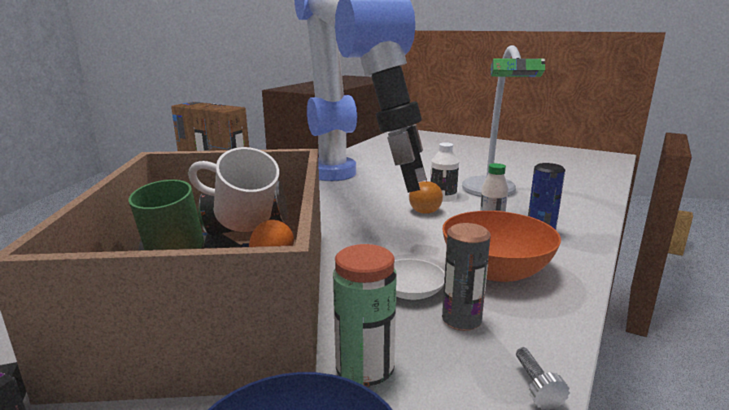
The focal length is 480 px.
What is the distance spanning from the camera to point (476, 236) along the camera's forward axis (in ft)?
1.909

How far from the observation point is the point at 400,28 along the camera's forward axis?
2.435 ft

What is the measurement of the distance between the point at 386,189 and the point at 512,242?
1.300 feet

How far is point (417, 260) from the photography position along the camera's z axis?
75.5cm

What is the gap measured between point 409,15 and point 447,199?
0.446 m

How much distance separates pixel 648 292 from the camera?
6.067 feet

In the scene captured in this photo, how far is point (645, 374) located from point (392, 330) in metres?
1.609

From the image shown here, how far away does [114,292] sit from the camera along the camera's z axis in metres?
0.467

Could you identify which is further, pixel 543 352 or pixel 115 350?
pixel 543 352

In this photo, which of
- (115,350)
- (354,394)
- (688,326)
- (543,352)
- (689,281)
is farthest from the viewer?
(689,281)

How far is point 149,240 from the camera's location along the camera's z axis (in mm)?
643

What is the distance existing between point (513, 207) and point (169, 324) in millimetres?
771

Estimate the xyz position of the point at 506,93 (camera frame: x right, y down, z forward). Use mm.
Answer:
(465, -366, 1570)

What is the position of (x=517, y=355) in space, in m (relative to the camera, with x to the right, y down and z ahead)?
(0.176, 0.173, 0.549)

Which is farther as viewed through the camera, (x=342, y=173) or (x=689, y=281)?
(x=689, y=281)

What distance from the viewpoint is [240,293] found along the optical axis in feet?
1.564

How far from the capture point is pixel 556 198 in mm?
855
